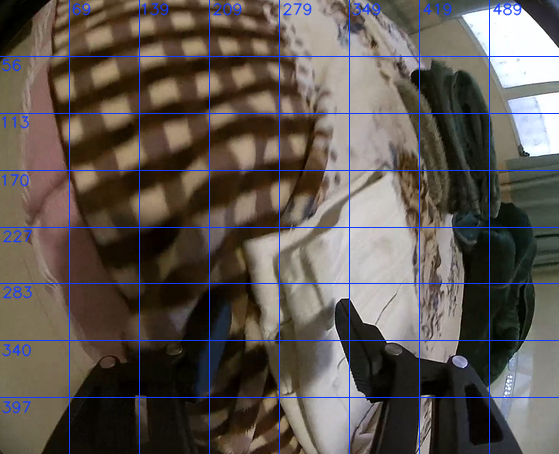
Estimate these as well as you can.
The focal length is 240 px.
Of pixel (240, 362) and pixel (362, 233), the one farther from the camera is pixel (362, 233).
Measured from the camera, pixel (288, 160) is 15.7 centimeters away.
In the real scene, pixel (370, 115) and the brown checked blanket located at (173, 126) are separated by 25.3 centimeters, point to point.
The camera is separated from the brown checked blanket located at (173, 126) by 11.1 centimeters.
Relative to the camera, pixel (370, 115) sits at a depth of 26.7 centimeters.
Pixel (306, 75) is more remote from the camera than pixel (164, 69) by 8.1 centimeters.
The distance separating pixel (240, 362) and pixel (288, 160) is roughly 13.5 centimeters.
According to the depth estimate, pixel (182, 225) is 11.2 centimeters from the camera.
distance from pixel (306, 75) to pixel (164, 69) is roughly 13.3 centimeters
